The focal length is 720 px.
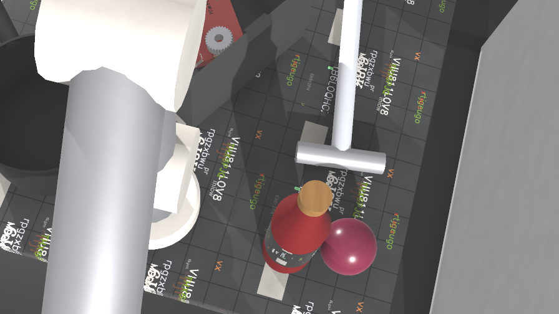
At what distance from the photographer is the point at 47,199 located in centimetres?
85.1

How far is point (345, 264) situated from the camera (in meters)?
0.809

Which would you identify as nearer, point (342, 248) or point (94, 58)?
point (94, 58)

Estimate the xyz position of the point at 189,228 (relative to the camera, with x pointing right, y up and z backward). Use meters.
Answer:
(-0.106, -0.085, -0.846)

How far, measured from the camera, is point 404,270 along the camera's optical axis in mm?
1833

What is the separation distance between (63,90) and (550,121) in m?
0.918

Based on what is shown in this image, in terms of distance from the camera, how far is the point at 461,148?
77.06 inches

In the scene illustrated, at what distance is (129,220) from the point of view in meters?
0.482

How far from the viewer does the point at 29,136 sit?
87.0 centimetres

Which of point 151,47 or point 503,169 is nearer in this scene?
point 151,47

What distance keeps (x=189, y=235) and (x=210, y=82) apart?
0.185m

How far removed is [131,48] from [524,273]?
101.0 centimetres

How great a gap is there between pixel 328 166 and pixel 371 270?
0.449 ft

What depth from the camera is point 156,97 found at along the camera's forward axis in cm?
48.7

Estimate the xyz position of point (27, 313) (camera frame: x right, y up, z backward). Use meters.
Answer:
(-0.599, -0.373, -1.702)

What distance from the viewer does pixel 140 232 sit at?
0.492 meters

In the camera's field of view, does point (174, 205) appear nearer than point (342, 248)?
Yes
